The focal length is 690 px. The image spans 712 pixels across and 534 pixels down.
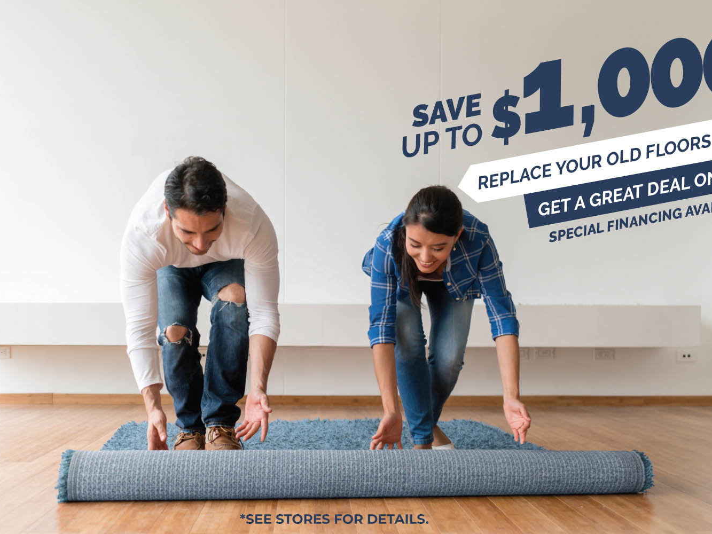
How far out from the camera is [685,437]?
285 centimetres

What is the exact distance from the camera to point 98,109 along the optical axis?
3.85 m

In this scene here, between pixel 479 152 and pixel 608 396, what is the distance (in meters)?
1.57

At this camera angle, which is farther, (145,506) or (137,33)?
(137,33)

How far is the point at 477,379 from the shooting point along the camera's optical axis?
3.91m

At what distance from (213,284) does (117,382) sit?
2082mm

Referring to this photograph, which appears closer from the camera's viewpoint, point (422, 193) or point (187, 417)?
point (422, 193)

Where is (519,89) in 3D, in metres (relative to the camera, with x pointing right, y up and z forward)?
(0.94, 1.02, 4.01)

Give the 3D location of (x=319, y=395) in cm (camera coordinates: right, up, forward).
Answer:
(-21, -72, 386)

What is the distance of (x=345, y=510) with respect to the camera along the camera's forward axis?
1.63 meters

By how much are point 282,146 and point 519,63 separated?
4.77 ft

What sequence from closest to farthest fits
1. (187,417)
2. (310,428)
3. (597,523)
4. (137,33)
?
(597,523), (187,417), (310,428), (137,33)

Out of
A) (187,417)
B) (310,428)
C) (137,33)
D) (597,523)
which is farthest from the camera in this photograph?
(137,33)

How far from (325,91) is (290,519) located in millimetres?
2828

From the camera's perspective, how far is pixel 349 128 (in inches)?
154

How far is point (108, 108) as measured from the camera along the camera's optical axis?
386 centimetres

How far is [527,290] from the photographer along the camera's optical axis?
3.95 metres

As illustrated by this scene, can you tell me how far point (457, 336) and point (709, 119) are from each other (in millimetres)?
2791

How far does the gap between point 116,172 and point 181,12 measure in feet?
3.22

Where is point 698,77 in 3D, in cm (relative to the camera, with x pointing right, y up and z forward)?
(200, 111, 410)

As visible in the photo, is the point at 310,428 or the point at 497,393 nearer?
the point at 310,428

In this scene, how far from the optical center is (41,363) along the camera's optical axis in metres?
3.81

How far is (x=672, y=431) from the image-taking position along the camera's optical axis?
9.88ft
